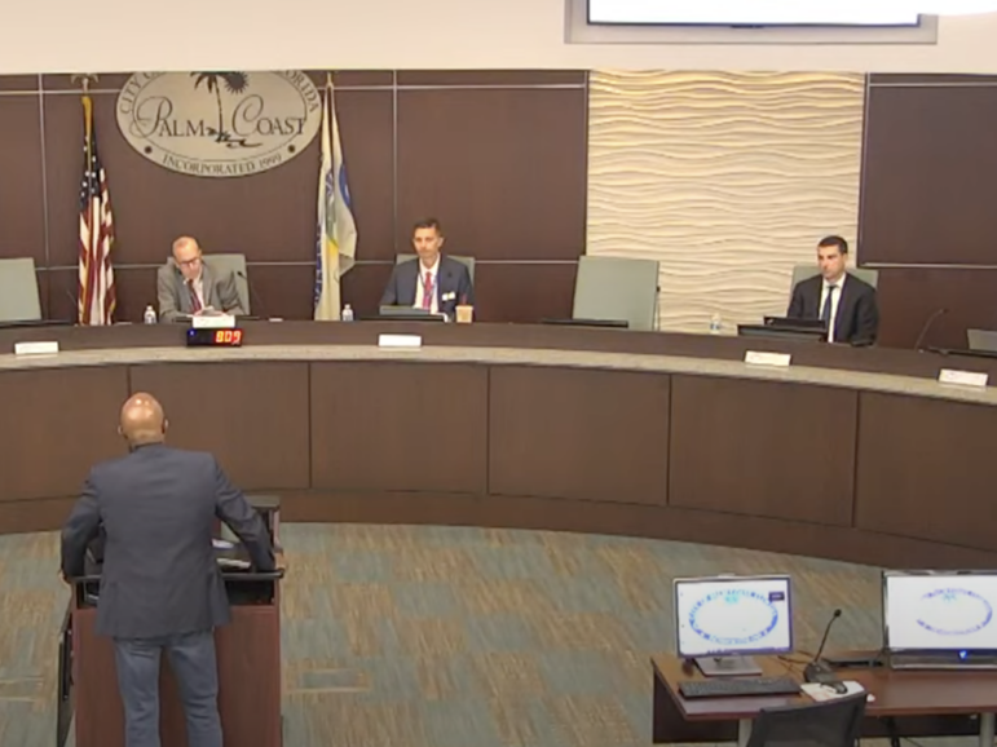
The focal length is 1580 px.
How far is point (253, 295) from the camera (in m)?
11.211
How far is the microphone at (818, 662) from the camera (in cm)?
510.7
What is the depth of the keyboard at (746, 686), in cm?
498.4
